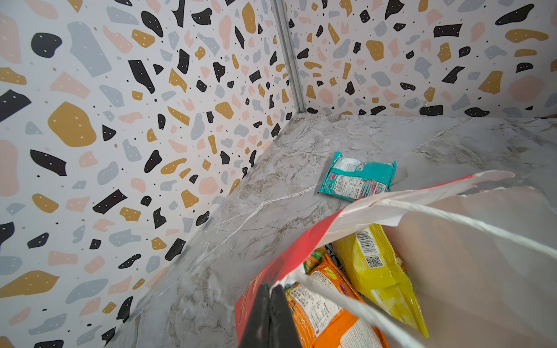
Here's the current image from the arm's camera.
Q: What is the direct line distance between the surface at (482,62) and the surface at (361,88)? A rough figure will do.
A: The distance is about 27 centimeters.
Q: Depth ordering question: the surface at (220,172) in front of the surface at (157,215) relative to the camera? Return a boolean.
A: false
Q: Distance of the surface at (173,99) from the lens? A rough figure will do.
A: Roughly 44 centimeters.
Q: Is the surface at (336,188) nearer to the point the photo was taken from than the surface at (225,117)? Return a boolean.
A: true
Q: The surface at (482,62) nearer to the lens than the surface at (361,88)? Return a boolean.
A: true
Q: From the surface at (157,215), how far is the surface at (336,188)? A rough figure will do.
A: Approximately 43 centimeters.
